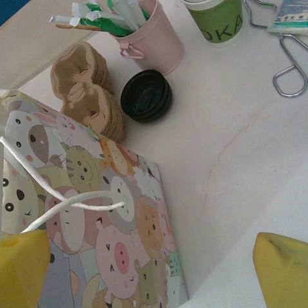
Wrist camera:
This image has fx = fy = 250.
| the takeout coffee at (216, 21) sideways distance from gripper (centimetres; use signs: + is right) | 9.7 |
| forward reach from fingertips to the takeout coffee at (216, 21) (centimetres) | 35.5 |
